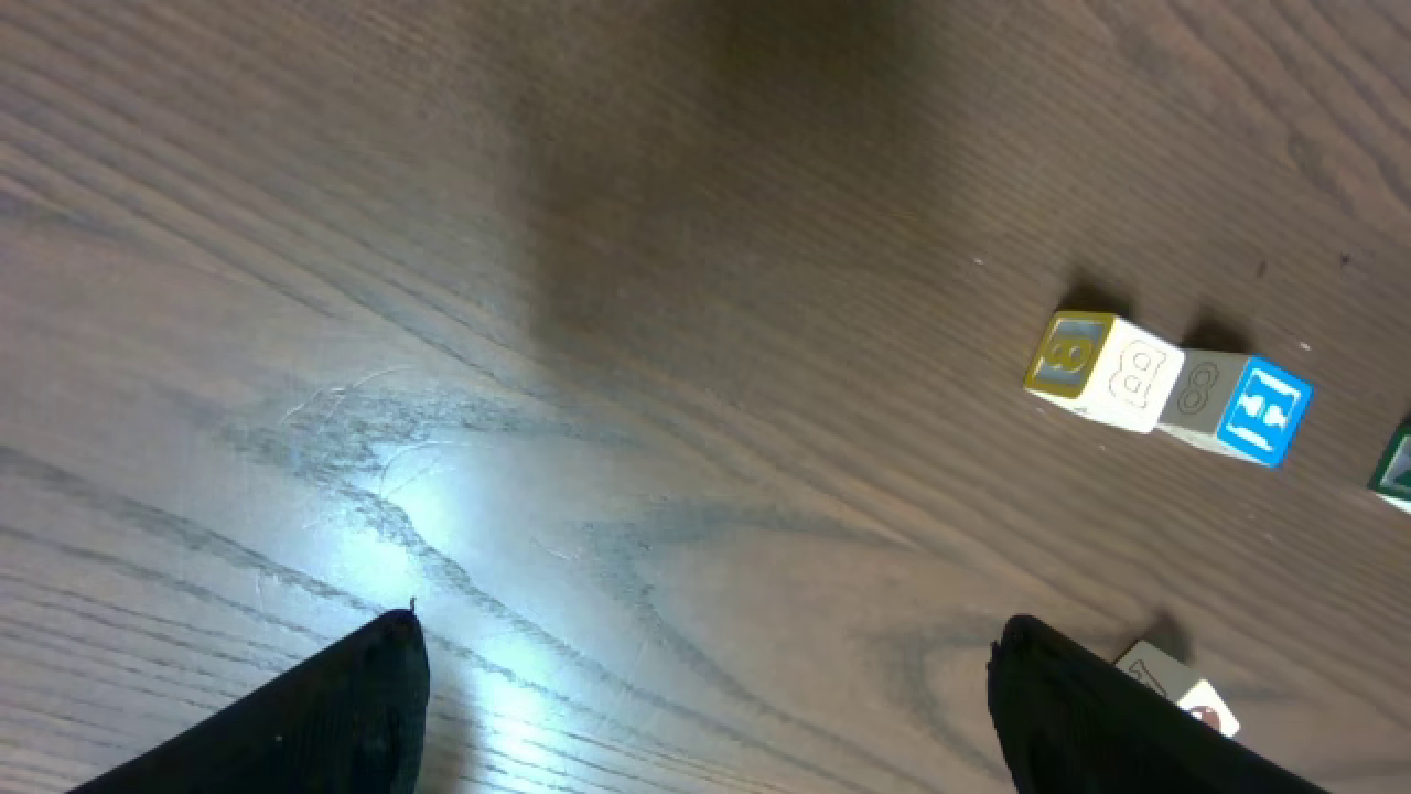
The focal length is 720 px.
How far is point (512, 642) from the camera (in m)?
0.225
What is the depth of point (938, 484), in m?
0.249
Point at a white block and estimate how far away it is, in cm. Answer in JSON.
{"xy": [1105, 371], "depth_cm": 22.2}
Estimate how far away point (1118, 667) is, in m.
0.275
